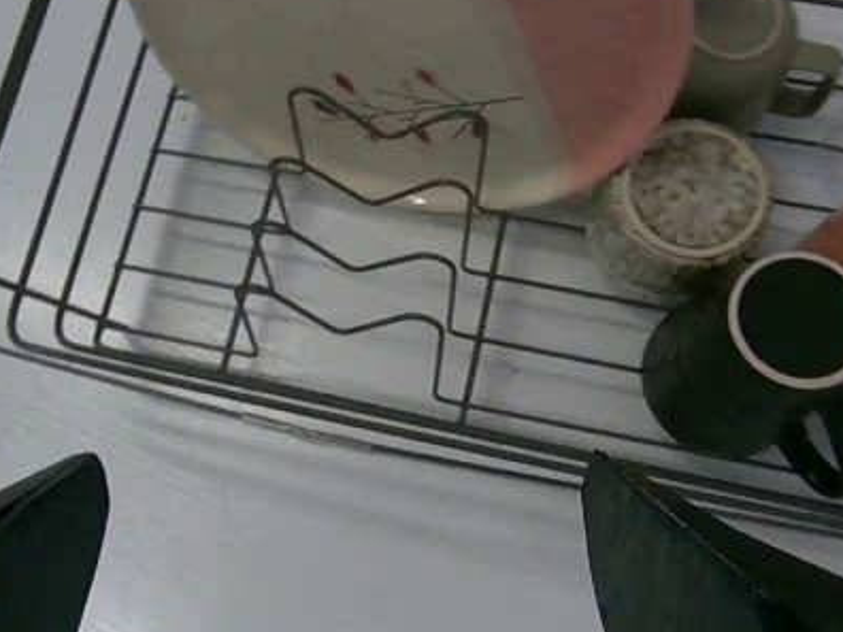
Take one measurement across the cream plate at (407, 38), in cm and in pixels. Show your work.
Actual size ≈ 20.6 cm
Opposite edges: (147, 38), (690, 38)
Apparent size = 690 - 147 = 543 px
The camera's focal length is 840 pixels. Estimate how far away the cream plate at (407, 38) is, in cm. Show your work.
Depth = focal length × actual size / apparent size = 840 × 20.6 / 543 = 31.9 cm
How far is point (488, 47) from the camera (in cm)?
30.4
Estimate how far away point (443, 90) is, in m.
0.328
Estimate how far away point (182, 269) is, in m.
0.412
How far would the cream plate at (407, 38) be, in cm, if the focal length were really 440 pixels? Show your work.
Depth = focal length × actual size / apparent size = 440 × 20.6 / 543 = 16.7 cm
